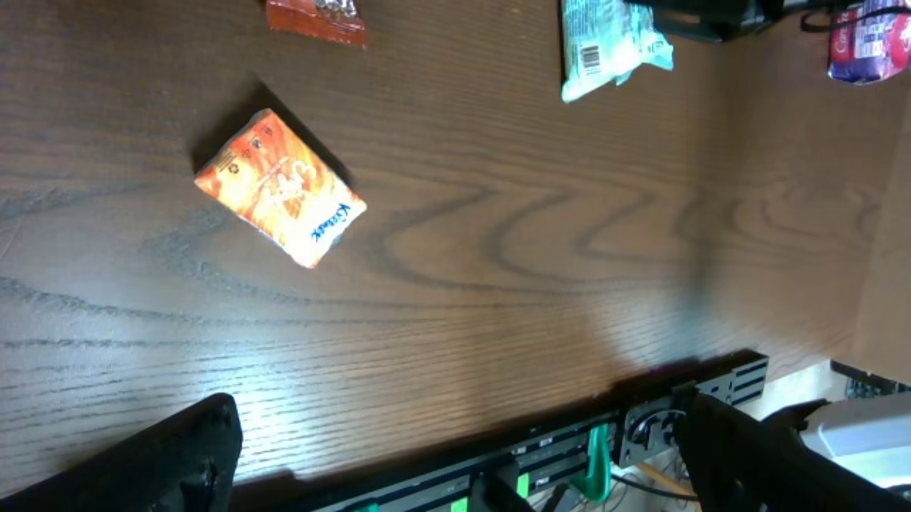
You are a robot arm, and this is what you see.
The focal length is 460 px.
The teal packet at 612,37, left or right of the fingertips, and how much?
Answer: Right by 11.8 cm.
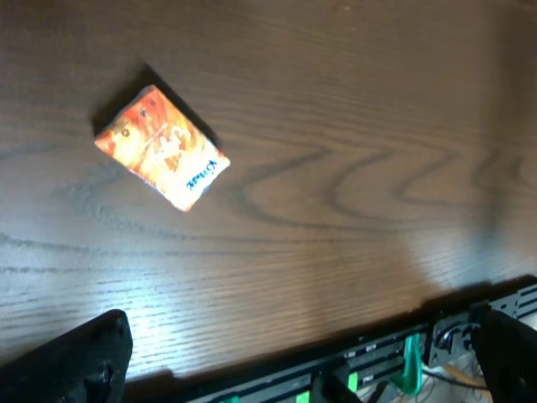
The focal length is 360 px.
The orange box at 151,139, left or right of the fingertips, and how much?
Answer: Left by 9.6 cm.
